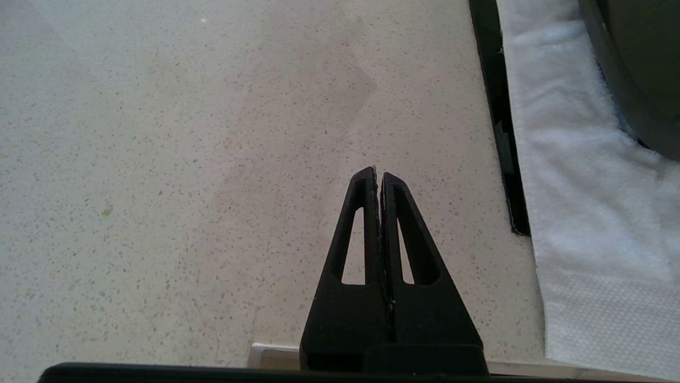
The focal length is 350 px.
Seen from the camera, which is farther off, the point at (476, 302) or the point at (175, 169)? the point at (175, 169)
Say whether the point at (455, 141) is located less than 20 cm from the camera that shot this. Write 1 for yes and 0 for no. 0
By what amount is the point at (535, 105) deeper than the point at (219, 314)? 4.6 cm
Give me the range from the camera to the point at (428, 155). 32.3 cm
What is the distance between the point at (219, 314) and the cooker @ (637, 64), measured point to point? 42.5 cm
